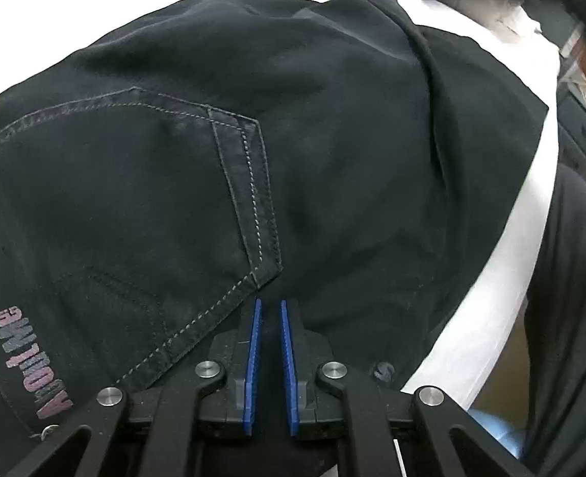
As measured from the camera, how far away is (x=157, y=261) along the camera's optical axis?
110 millimetres

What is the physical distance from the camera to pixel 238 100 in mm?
151

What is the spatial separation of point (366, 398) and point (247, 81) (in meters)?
0.15

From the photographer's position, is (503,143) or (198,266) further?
(503,143)

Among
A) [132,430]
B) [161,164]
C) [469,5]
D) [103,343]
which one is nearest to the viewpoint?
[132,430]

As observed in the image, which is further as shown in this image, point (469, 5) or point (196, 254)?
point (469, 5)

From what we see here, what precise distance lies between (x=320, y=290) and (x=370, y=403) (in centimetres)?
6.6

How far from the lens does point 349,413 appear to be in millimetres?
65

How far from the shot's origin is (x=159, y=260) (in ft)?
0.36

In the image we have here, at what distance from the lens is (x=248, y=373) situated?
83mm

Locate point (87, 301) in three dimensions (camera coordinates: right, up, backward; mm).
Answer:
(-72, -23, -92)

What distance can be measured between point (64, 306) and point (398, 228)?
149 millimetres

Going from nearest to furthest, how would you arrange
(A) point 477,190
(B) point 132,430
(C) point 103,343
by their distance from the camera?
(B) point 132,430, (C) point 103,343, (A) point 477,190

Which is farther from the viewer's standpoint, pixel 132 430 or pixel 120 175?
pixel 120 175

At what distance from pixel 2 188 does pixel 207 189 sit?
9.3cm

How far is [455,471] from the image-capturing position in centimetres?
4.4

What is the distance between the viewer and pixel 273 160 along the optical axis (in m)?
0.14

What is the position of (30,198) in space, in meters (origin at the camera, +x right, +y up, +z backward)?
(-0.106, 0.016, -0.095)

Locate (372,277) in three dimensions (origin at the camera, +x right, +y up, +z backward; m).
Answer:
(0.036, -0.018, -0.139)

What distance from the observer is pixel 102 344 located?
90mm

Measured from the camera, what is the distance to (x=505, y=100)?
209 mm

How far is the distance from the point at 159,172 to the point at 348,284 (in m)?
0.10

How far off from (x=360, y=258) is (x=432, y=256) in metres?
0.04
